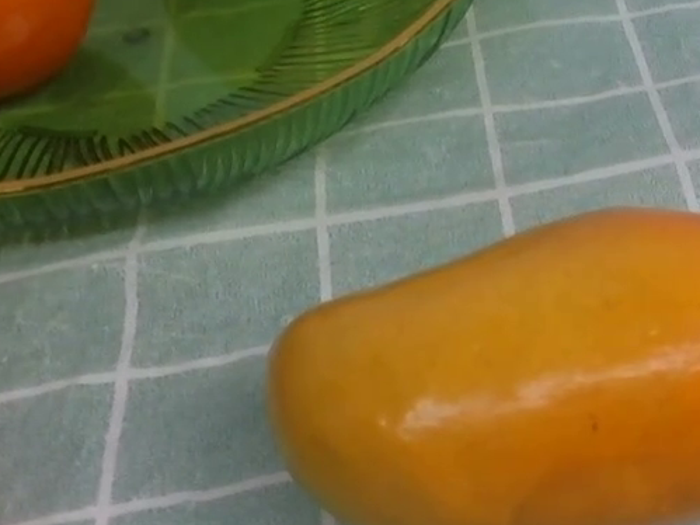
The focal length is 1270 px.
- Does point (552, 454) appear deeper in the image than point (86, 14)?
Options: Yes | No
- No
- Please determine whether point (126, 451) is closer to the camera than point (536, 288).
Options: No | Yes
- No
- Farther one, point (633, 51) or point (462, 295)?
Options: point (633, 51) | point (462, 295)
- point (633, 51)
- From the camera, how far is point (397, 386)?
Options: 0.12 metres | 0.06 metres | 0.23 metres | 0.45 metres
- 0.23 metres
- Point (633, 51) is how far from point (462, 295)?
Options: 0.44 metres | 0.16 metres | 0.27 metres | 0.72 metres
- 0.16 metres
